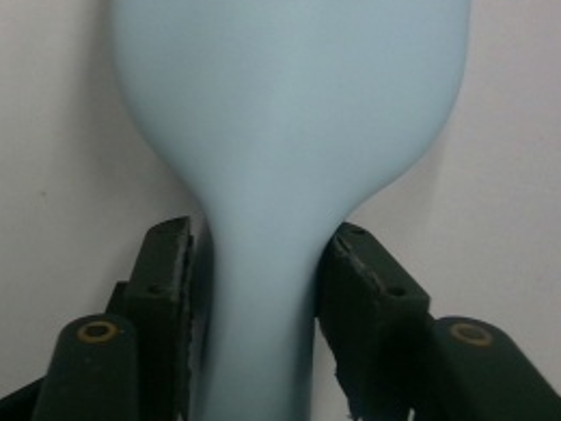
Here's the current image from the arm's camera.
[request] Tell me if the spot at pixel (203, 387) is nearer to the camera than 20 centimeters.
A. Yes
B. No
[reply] A. Yes
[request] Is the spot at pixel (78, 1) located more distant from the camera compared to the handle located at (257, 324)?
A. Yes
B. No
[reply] A. Yes
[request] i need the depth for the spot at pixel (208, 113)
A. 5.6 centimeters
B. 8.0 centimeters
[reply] B. 8.0 centimeters
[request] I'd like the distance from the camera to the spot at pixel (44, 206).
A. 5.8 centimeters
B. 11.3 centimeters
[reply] B. 11.3 centimeters
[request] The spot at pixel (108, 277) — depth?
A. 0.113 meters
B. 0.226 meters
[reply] A. 0.113 meters
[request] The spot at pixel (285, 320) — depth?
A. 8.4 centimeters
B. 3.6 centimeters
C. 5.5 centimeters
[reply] A. 8.4 centimeters
